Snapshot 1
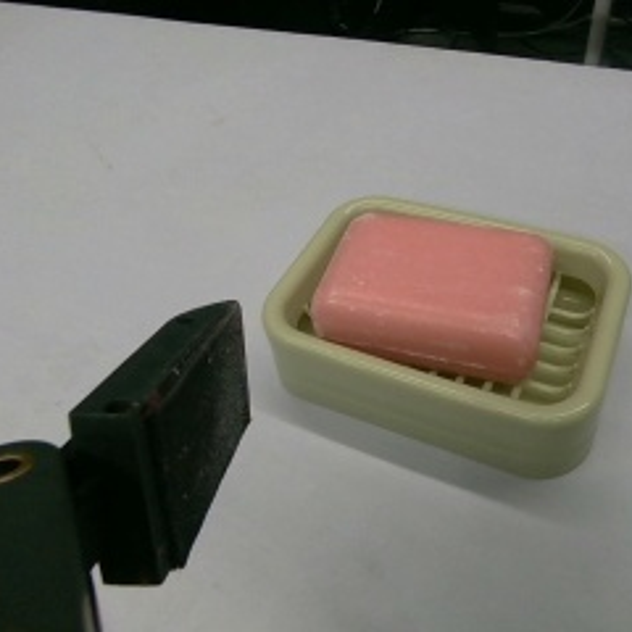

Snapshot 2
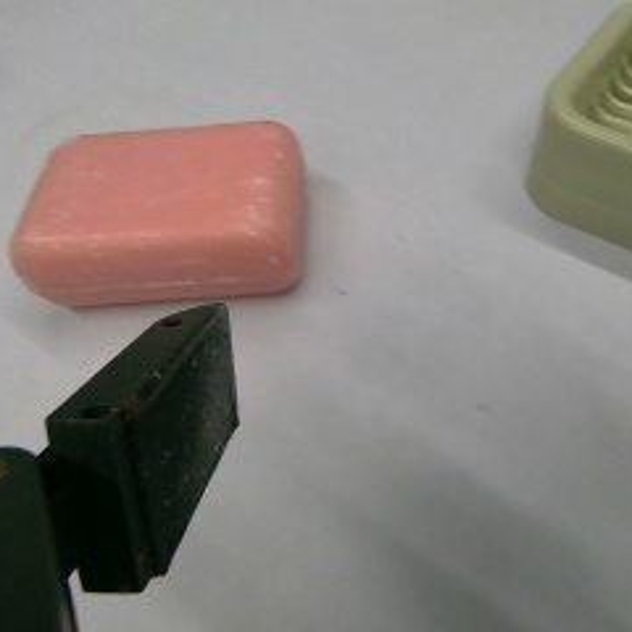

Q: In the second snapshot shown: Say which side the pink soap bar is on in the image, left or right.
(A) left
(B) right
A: A
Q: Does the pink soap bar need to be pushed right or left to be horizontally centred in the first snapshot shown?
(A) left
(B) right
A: A
